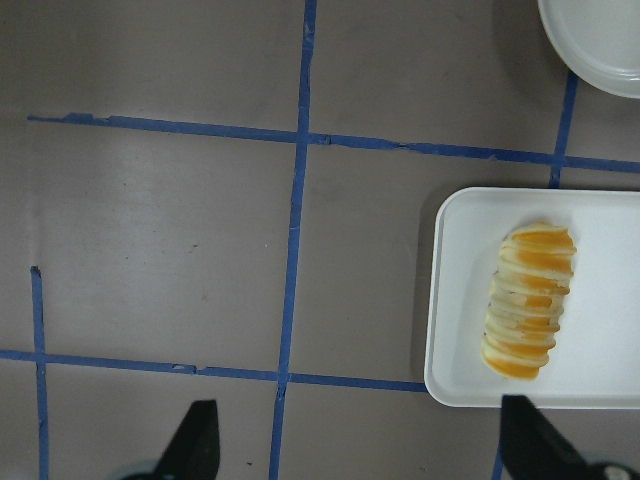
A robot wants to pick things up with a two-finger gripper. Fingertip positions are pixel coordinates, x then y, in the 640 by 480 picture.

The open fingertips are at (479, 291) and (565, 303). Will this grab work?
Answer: Yes

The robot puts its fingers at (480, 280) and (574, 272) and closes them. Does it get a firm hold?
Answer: Yes

